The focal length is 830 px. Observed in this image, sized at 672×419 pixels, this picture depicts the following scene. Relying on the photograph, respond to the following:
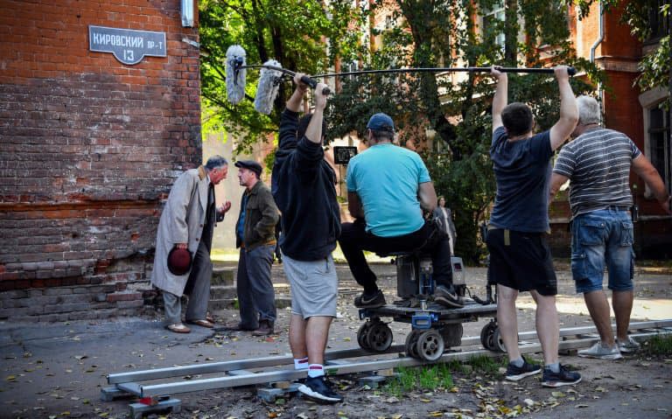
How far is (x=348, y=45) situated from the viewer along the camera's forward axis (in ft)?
94.6

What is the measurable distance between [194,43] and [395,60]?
44.6 feet

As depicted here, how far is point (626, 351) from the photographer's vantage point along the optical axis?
24.3 feet

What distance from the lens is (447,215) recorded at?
1980cm

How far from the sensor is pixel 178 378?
22.3ft

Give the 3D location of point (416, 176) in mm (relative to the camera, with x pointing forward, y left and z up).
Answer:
(6801, -659, 273)

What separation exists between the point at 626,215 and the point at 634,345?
1194 millimetres

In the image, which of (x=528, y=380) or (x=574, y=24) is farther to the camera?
(x=574, y=24)

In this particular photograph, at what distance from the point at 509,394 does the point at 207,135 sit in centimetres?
3540

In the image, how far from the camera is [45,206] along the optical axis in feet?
31.1

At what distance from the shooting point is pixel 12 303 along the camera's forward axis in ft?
30.4

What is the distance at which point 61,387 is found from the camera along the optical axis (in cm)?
659

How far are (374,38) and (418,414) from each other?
2987 cm

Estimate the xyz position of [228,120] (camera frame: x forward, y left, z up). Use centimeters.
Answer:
(3050, 395, 329)

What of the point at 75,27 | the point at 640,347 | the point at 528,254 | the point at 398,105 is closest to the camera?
the point at 528,254

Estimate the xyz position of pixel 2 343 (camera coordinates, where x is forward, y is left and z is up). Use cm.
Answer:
(871, 352, -141)

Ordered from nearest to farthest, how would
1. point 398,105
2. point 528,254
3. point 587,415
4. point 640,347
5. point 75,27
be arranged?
1. point 587,415
2. point 528,254
3. point 640,347
4. point 75,27
5. point 398,105

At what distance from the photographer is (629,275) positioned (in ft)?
24.1

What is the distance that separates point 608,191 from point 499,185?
131cm

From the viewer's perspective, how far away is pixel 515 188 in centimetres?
633

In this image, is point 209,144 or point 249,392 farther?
point 209,144

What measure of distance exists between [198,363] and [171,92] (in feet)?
13.3

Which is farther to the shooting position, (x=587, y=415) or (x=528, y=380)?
(x=528, y=380)
